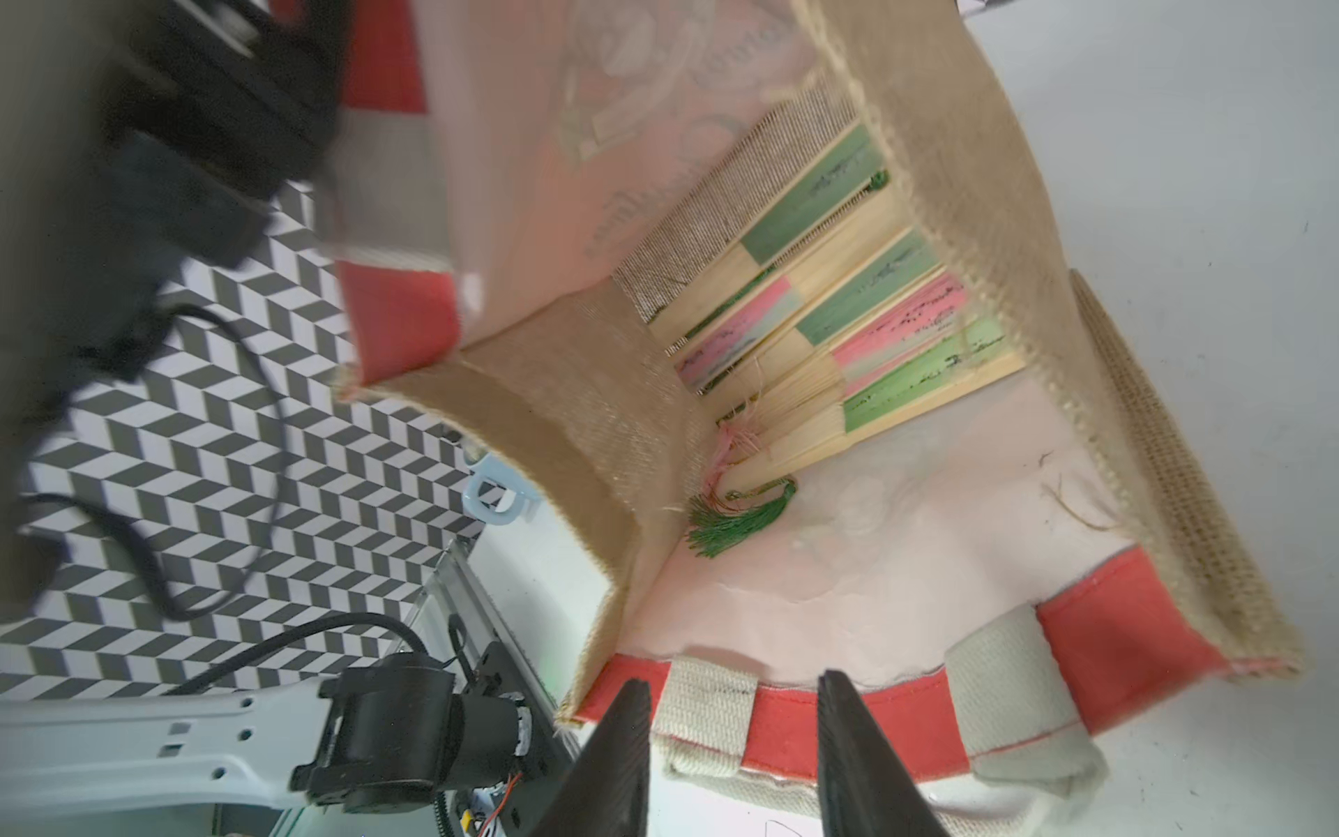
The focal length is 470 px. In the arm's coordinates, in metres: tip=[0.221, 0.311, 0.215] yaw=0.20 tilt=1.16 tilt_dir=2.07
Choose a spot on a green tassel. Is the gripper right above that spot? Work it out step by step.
Green tassel: at (718, 530)
Going straight down, the gripper lands at: (911, 745)
Error right in the picture ≈ -0.091 m
Error up in the picture ≈ 0.119 m
Picture right, in the arm's axes = (cos(yaw), sin(yaw)) = (cos(0.20), sin(0.20)) = (0.980, 0.199)
Picture up, in the arm's axes = (-sin(yaw), cos(yaw)) = (-0.199, 0.980)
Move = error right × picture right + error up × picture up = -0.091 × (0.980, 0.199) + 0.119 × (-0.199, 0.980) = (-0.113, 0.099) m
Goal = tip + move = (0.221, 0.311) + (-0.113, 0.099) = (0.108, 0.410) m
Length of the move = √((-0.113)² + 0.099²) = 0.150 m
Lined up (within 0.02 m)? 0.150 ≥ 0.02, so no
